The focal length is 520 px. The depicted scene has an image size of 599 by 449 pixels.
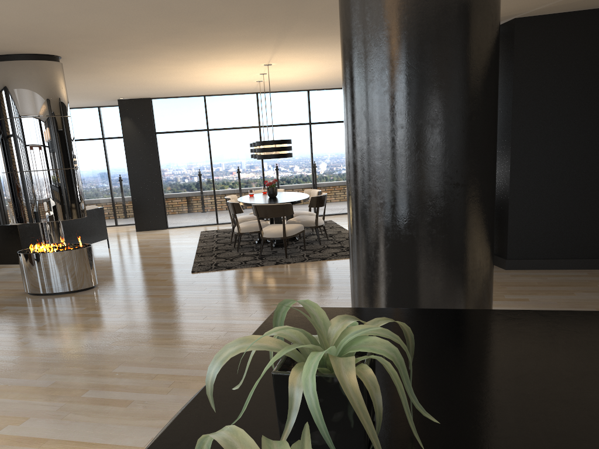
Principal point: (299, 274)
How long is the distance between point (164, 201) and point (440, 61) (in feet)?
31.5

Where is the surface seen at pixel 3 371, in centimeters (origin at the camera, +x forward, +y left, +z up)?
(405, 232, -77)

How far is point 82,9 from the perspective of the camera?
13.5 feet

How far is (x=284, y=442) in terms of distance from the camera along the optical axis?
1.84ft

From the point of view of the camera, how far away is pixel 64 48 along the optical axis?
5.49 m

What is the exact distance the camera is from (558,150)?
5649mm

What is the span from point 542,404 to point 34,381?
379cm

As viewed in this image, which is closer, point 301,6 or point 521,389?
point 521,389

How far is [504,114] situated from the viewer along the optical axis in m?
5.82

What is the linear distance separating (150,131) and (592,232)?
8469mm

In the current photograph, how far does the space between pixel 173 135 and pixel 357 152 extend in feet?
30.6

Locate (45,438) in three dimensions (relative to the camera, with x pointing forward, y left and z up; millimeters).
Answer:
(3019, 1486, -964)

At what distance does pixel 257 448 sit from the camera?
554 millimetres

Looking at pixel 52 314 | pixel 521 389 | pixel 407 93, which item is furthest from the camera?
pixel 52 314

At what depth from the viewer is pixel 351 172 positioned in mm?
2499

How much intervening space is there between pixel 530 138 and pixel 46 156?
17.9 feet

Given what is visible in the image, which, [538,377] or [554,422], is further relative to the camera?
[538,377]

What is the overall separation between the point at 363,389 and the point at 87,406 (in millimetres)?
3078

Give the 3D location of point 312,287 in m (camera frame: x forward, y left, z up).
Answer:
(5.88, -0.15, -0.15)

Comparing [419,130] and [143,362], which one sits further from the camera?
[143,362]

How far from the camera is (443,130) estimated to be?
7.72ft

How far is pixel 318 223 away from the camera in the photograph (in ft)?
27.0

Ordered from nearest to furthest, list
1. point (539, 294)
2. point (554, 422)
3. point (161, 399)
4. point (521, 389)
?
1. point (554, 422)
2. point (521, 389)
3. point (161, 399)
4. point (539, 294)
